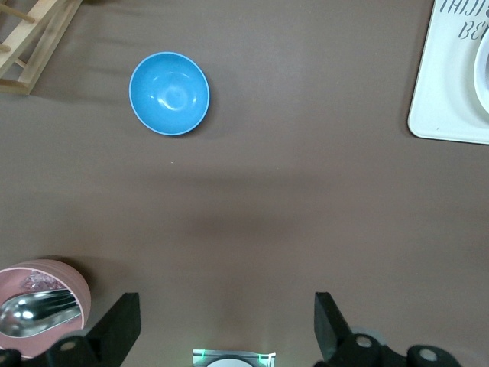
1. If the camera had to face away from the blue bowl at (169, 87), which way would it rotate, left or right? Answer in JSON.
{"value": "right"}
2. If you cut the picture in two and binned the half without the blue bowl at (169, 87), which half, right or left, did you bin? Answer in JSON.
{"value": "right"}
